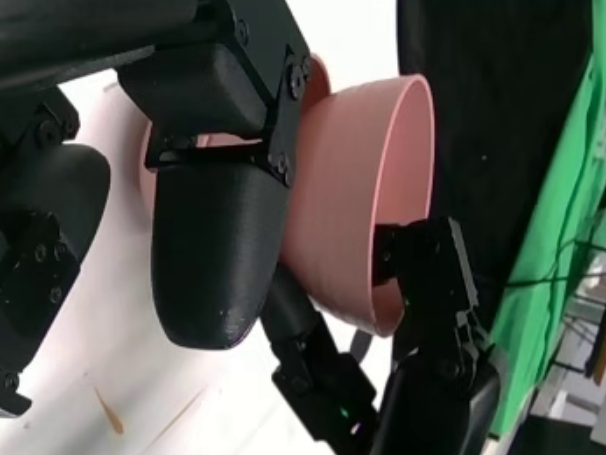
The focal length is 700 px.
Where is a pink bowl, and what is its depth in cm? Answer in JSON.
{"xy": [368, 196], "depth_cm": 26.6}
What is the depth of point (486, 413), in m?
0.252
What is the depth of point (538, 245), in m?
0.993
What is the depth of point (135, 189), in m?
0.359
